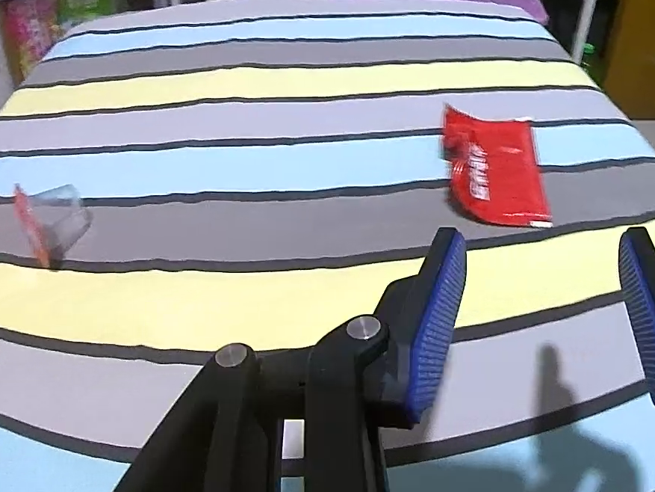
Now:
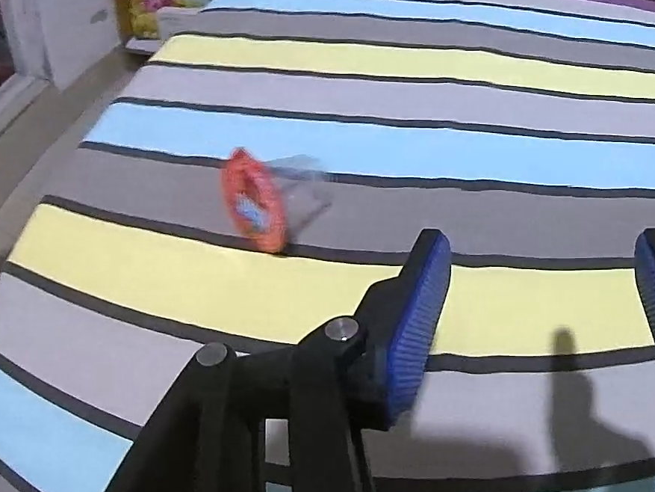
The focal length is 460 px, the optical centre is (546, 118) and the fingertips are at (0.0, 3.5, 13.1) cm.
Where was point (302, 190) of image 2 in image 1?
[69, 215]
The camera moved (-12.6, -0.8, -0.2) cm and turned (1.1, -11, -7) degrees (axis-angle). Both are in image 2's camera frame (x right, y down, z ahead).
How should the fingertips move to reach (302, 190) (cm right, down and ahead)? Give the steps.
Match in image 1: (69, 215)
Lens distortion: too large to triangulate
Depth ≈ 20.0 cm
Right of the camera ≈ -11.9 cm
Down from the camera ≈ 3.5 cm
From the fingertips = (right, down, depth) - fingertips = (-11.9, 3.5, 20.0) - (0.0, 3.5, 13.1) = (-11.9, 0.0, 6.9) cm
Would the fingertips close on that exact spot? no
